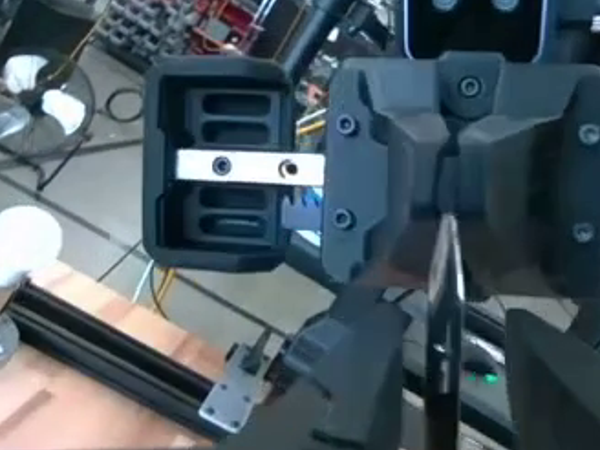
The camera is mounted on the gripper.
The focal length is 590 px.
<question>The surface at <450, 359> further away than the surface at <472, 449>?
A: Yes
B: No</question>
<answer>B</answer>
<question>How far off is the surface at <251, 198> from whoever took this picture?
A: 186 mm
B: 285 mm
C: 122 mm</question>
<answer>A</answer>
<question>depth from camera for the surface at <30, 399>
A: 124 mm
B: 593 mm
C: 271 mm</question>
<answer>B</answer>
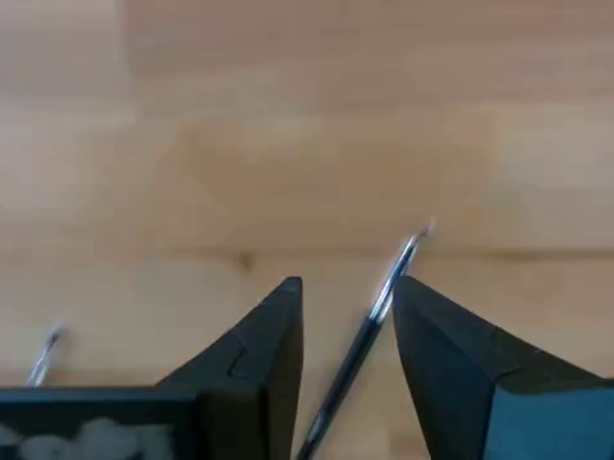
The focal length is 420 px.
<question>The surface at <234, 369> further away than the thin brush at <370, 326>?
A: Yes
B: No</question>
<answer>B</answer>
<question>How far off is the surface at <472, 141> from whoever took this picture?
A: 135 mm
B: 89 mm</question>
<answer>A</answer>
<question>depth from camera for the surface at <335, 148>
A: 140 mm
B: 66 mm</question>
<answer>A</answer>
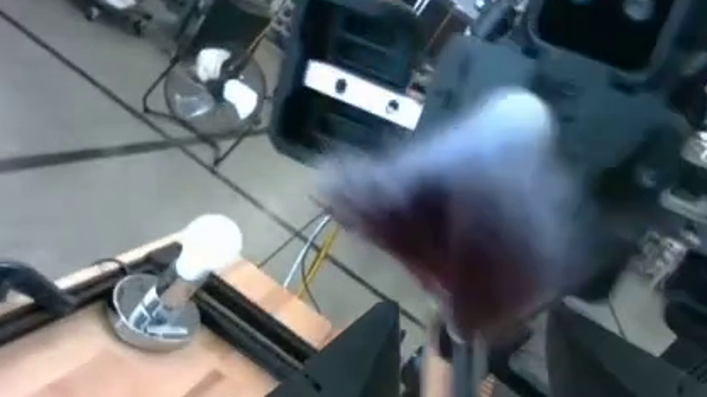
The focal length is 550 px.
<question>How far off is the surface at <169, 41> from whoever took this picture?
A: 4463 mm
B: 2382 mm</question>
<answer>A</answer>
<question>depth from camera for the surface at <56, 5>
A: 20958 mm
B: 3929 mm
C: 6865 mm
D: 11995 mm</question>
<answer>B</answer>
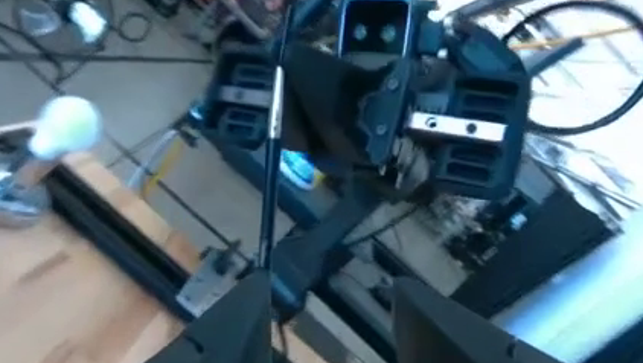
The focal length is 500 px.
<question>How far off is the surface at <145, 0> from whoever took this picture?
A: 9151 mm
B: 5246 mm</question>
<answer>B</answer>
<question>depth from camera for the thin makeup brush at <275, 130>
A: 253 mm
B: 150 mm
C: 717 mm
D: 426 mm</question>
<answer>A</answer>
